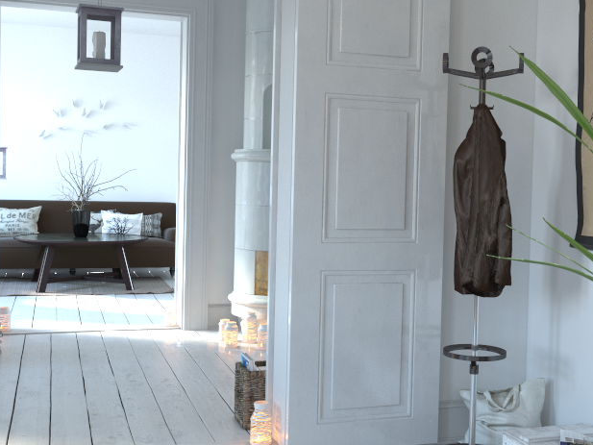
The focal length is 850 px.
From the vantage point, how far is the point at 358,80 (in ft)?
11.3

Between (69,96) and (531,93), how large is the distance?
727 centimetres

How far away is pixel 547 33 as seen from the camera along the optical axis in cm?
368

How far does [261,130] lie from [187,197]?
0.80 metres

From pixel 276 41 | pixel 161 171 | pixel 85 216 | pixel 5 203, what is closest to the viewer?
pixel 276 41

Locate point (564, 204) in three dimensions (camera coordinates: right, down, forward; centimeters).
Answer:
(114, -8, 354)

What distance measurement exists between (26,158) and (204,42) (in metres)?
4.33

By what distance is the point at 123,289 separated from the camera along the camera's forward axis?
28.3 feet

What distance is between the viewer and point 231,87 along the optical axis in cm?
646

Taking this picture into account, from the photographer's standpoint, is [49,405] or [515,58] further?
[49,405]

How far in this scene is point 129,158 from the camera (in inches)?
402

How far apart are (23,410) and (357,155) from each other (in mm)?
2075

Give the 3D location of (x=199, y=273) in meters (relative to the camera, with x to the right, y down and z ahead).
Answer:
(-0.72, 0.38, 6.43)

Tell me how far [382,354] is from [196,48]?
11.5 feet

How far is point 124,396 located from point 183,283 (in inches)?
79.7

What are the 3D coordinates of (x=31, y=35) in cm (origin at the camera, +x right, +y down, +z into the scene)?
(-299, -212, 984)

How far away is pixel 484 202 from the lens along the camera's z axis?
3213 millimetres

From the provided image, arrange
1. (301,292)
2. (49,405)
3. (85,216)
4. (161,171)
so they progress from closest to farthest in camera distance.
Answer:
(301,292), (49,405), (85,216), (161,171)

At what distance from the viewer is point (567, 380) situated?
3516mm

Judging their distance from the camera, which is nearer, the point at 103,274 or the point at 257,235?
the point at 257,235

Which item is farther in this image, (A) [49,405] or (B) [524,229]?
(A) [49,405]

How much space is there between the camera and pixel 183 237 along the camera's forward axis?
6418 millimetres

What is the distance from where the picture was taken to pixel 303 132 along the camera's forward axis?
3405mm
